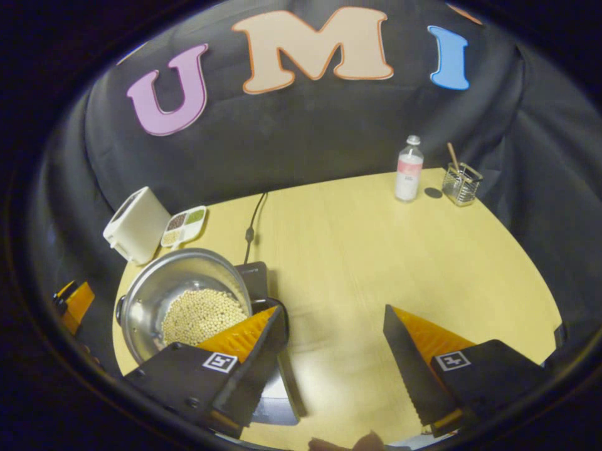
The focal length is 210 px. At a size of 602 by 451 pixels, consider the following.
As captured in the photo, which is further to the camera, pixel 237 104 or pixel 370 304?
pixel 237 104

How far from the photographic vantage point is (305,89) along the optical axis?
14.18 inches

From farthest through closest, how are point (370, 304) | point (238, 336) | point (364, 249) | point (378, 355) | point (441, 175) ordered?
point (441, 175)
point (364, 249)
point (370, 304)
point (378, 355)
point (238, 336)

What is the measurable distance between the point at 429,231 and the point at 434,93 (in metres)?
0.435

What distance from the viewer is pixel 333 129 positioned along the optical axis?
1.494ft

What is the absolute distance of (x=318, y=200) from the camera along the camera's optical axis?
0.517 metres

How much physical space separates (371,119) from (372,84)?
110 millimetres

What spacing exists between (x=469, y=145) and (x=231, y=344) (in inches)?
32.31

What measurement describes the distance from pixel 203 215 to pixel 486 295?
71.0 cm

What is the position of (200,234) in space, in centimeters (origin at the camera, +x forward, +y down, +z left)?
(48.6, 2.5, 26.6)

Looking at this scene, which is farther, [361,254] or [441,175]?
[441,175]

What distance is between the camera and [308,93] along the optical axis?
36.7 centimetres

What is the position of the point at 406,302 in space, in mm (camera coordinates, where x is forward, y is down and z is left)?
(265, 139, -162)

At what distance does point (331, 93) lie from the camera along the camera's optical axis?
0.368 meters

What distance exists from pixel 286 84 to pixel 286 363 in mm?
595

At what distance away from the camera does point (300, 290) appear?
0.319m

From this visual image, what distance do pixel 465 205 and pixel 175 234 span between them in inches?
32.24

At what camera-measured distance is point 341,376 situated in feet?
0.639

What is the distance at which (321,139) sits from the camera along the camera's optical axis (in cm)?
47.7

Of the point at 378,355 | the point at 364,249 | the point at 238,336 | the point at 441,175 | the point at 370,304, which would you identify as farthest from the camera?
the point at 441,175

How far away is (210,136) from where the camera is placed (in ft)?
1.391

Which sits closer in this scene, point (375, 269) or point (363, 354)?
point (363, 354)

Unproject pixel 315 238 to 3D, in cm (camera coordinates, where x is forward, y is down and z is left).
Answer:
(41.0, 3.0, -3.0)
